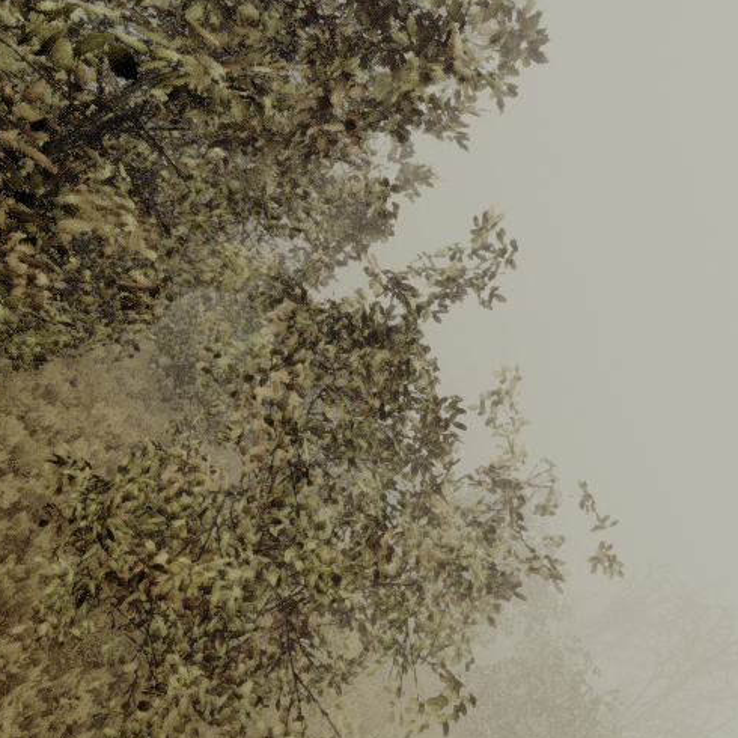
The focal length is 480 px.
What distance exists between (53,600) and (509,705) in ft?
51.2

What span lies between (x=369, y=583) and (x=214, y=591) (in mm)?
2207

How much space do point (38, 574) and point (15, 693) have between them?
5.84ft

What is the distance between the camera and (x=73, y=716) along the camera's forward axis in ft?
16.2

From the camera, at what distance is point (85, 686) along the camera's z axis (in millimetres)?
5275

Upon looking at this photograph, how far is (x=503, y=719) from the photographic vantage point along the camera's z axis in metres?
15.5

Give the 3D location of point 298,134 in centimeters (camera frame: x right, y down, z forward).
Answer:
(-55, -180, 357)

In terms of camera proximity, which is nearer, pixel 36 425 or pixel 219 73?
pixel 219 73

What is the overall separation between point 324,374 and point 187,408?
569 cm

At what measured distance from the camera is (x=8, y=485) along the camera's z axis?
5749mm

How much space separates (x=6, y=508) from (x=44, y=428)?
1553 millimetres

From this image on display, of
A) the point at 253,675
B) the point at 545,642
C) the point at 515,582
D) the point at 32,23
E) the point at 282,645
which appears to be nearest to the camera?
the point at 32,23

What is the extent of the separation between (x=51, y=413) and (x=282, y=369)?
5320 mm

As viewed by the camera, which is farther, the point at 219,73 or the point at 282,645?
the point at 282,645

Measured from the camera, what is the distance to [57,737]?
4642mm

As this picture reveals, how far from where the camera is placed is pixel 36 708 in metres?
4.63

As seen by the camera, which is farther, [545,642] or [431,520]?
[545,642]

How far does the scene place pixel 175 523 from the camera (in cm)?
386

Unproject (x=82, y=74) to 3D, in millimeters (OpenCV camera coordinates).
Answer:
(-1517, -1554, 2387)

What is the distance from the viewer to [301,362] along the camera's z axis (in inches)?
153

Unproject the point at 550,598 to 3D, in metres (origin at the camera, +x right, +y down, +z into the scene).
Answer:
(7.03, 8.94, 19.80)

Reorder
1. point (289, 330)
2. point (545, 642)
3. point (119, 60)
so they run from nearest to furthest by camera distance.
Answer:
point (119, 60), point (289, 330), point (545, 642)

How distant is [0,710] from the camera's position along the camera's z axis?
4.55 metres
